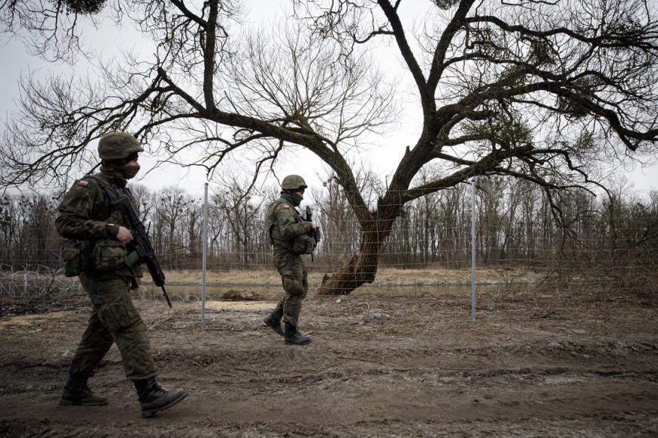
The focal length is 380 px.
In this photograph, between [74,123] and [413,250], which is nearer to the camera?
[413,250]

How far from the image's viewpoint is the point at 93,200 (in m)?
2.94

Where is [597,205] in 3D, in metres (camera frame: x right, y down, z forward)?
(6.30, -0.32, 8.57)

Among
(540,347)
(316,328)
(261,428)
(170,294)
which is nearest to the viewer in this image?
(261,428)

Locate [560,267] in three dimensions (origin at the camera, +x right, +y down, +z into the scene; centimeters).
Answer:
(460, 96, 727)

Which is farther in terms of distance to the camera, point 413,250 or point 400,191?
point 400,191

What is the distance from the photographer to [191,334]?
531 cm

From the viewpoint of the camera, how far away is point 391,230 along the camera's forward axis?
26.0 feet

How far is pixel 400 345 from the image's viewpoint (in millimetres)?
4439

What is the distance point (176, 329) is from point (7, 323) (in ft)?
10.3

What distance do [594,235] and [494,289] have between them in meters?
2.15

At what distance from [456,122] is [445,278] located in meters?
4.12

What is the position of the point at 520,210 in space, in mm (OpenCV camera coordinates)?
(4010, -170, 7737)

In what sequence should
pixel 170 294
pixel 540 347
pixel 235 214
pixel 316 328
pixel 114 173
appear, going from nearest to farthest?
pixel 114 173, pixel 540 347, pixel 316 328, pixel 235 214, pixel 170 294

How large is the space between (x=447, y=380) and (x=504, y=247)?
399cm

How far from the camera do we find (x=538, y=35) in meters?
7.48

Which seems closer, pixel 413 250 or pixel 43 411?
pixel 43 411

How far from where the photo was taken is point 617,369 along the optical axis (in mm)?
3605

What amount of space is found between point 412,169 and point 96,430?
8.33 metres

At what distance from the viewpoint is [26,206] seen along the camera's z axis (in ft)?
28.0

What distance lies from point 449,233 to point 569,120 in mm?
3675

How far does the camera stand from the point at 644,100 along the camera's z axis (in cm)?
708

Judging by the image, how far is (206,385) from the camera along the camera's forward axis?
353cm
